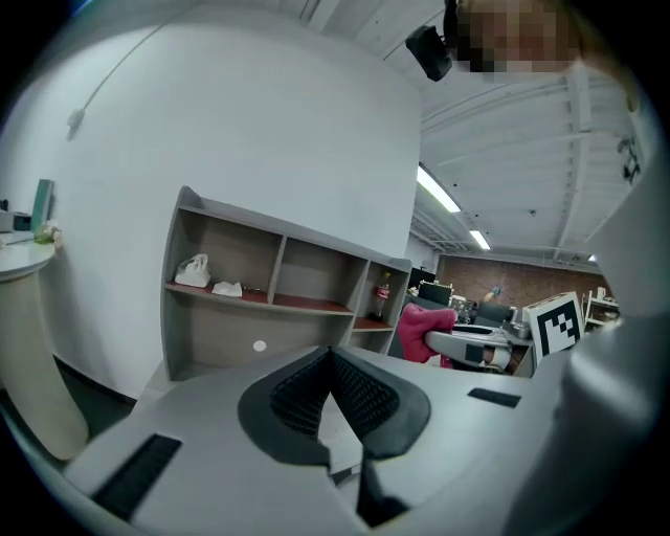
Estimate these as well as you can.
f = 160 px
From the camera, the surface at (363, 182) is more distant than the red cloth @ (422, 327) by 49.7 cm.
From the camera, the surface at (470, 276) is more distant than the surface at (463, 349) by 440.7 cm.
From the camera, the surface at (208, 225) is more distant than the surface at (389, 373) by 36.3 cm.
From the camera, the surface at (311, 217) is more distant than the surface at (207, 290) by 21.8 cm.
From the surface at (208, 225) to the red cloth @ (422, 327) it is 62.5 cm.
